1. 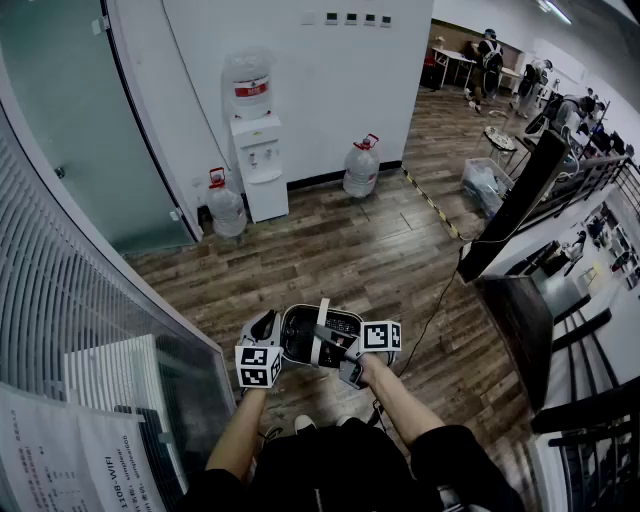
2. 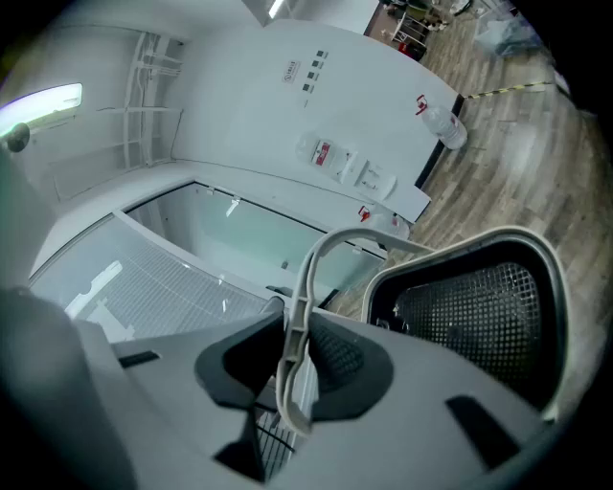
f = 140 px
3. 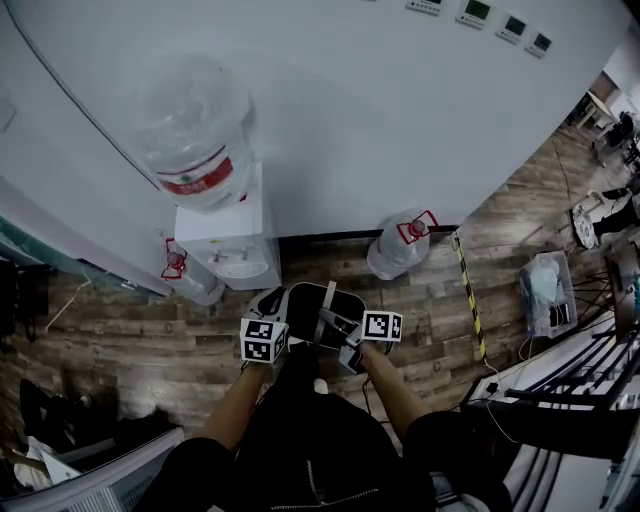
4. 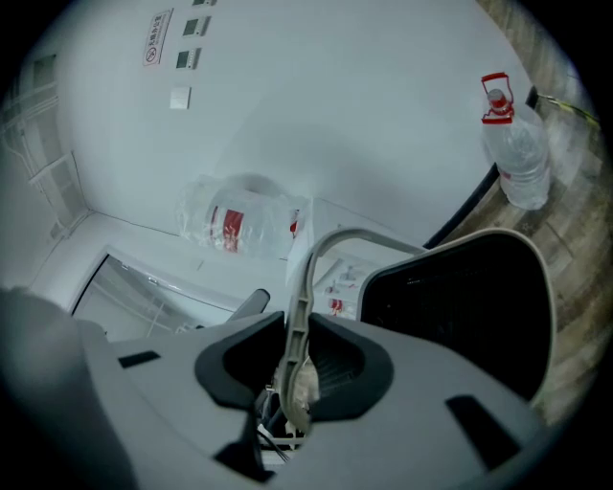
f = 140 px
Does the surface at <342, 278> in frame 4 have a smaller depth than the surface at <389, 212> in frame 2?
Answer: Yes.
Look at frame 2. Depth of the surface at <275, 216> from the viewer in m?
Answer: 1.39 meters.
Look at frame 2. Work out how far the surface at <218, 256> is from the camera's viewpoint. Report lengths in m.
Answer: 2.09 meters.
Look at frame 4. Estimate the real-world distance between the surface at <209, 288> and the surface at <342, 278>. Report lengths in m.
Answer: 0.85 meters.
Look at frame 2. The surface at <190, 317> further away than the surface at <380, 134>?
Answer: No.
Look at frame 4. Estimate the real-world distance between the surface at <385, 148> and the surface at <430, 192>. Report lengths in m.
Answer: 0.31 meters.
